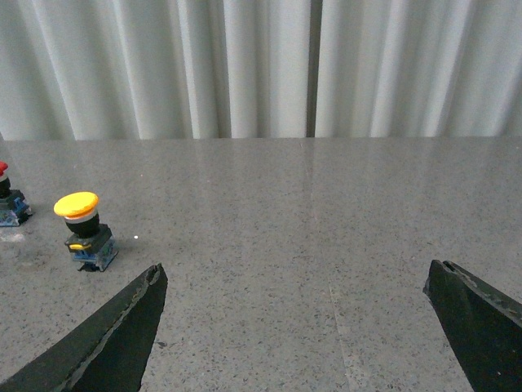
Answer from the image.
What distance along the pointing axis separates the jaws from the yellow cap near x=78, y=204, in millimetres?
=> approx. 189 millimetres
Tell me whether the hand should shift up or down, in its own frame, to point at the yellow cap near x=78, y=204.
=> down
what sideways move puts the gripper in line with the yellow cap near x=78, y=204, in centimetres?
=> 18 centimetres left
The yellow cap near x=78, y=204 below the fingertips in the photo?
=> no
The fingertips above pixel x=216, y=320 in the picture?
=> yes
